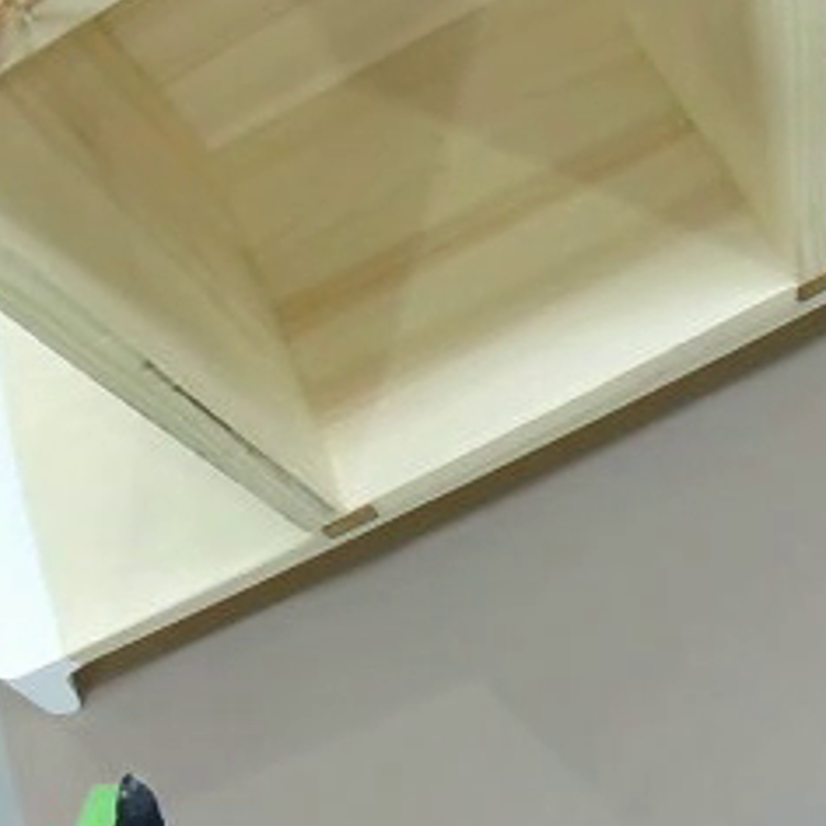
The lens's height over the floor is 47 cm.
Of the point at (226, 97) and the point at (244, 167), the point at (244, 167) is lower.
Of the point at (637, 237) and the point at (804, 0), the point at (637, 237) is lower.
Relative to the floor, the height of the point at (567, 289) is 7 cm.
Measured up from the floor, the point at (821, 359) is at 0 cm.
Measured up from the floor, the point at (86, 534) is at 5 cm.
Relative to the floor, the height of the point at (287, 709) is 0 cm.
